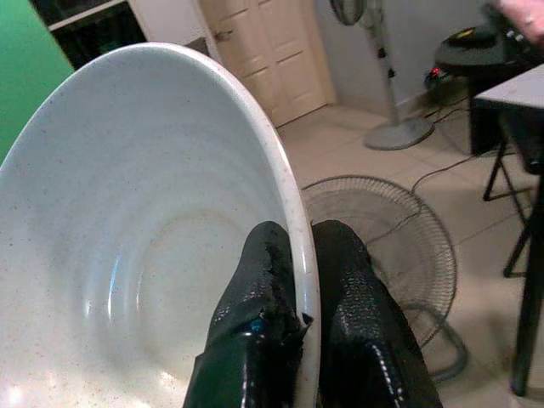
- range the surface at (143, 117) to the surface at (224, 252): 5.9 centimetres.
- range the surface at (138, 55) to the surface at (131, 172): 5.4 centimetres.
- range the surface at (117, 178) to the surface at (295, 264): 10.9 centimetres.
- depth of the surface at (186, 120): 11.8 centimetres.
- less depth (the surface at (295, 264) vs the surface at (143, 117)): The surface at (295, 264).
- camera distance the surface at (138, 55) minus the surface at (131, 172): -3.9 centimetres.
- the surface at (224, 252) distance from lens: 12.5 centimetres.
